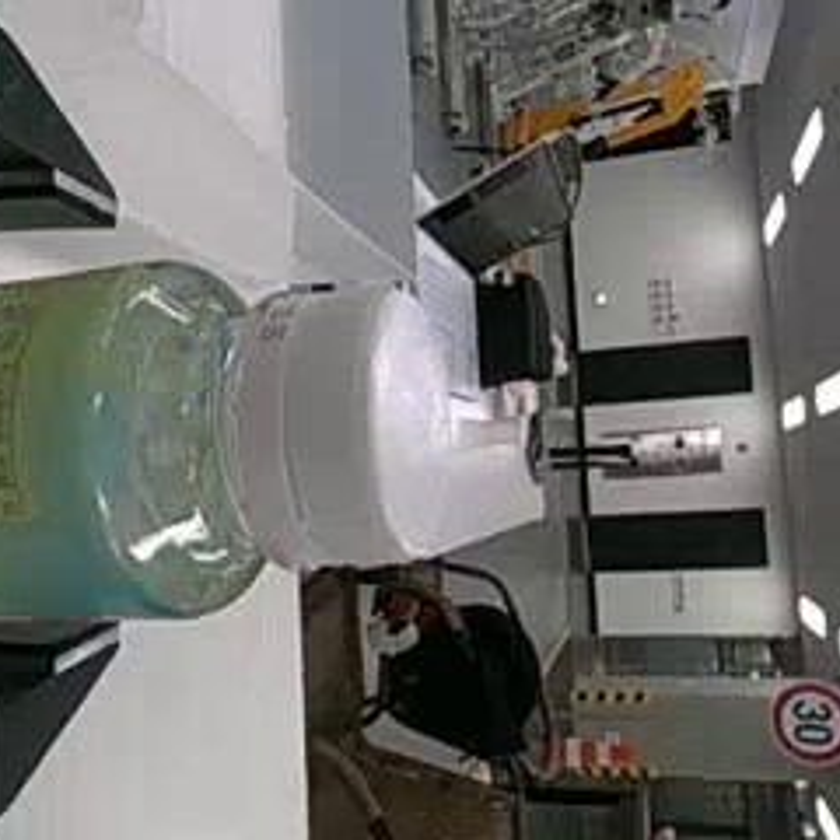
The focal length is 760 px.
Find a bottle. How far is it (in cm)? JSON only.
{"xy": [47, 435], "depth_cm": 9.3}
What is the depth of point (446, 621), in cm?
150.0
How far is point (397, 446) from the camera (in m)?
0.102
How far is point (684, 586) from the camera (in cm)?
688.9
